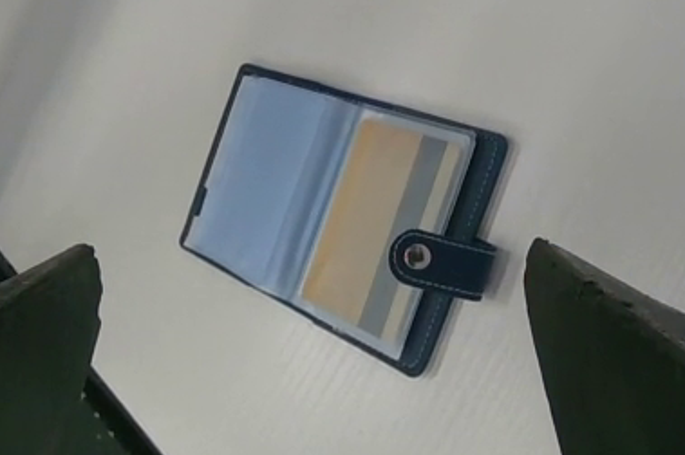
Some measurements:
tool tip to the thin credit card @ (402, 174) along axis: 109 mm
tool tip to the card holder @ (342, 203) along axis: 110 mm
the thin credit card lateral displacement from the fingertips: right: 34 mm
the card holder lateral displacement from the fingertips: right: 9 mm
